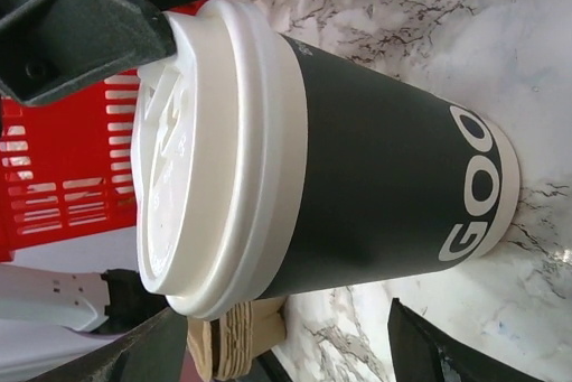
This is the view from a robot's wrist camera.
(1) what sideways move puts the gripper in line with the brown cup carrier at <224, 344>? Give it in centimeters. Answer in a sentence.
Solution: Taken left-right from the claw, the brown cup carrier at <224, 344> is located 5.3 centimeters left.
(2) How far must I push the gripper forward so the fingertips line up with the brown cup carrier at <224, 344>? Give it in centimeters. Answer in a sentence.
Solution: Ignoring sideways offset, the brown cup carrier at <224, 344> is ahead of the fingertips along the tool axis by 7.8 centimeters.
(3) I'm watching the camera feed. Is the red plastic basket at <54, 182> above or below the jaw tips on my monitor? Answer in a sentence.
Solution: The red plastic basket at <54, 182> appears above the jaw tips in the image.
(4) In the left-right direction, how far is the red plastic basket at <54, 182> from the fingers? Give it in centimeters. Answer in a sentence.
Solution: Centering the tool tip on the red plastic basket at <54, 182> calls for a sideways translation of 26.1 centimeters left.
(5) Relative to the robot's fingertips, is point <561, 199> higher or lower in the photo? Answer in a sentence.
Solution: Point <561, 199> is higher in the photo.
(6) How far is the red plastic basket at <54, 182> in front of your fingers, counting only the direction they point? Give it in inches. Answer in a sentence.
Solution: Looking down the gripper's axis, the fingertips are behind the red plastic basket at <54, 182> by 11.2 inches.
